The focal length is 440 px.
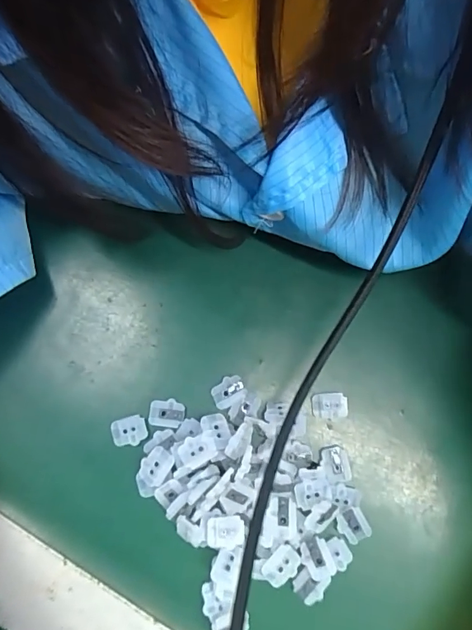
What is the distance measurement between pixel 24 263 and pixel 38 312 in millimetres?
65

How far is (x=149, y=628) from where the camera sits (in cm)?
25.3

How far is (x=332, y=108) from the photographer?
0.686 ft

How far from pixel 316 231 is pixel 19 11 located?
158 mm

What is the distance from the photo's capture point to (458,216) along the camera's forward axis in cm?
20.9

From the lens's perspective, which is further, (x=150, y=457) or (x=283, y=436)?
(x=150, y=457)

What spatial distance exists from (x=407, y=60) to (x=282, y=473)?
220 mm

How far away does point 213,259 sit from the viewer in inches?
11.96

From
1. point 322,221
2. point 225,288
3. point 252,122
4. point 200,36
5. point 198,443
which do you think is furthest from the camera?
point 225,288

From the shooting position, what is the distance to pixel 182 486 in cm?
25.9

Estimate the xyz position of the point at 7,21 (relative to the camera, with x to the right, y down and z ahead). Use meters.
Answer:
(-0.081, -0.104, 0.155)

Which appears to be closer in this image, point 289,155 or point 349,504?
point 289,155

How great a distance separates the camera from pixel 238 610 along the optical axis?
166mm

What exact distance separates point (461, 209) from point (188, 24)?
0.147 meters

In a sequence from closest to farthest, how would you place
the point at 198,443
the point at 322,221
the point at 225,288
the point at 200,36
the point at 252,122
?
1. the point at 200,36
2. the point at 252,122
3. the point at 322,221
4. the point at 198,443
5. the point at 225,288

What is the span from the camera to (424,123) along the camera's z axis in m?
0.195

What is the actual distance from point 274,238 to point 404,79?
0.415ft

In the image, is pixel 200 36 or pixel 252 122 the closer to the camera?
pixel 200 36

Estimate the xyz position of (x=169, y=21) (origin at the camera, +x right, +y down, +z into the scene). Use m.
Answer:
(-0.028, -0.124, 0.184)

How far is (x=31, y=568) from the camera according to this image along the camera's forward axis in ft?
0.848

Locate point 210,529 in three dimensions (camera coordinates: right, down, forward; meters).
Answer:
(-0.015, 0.123, 0.251)

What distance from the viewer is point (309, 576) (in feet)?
0.832
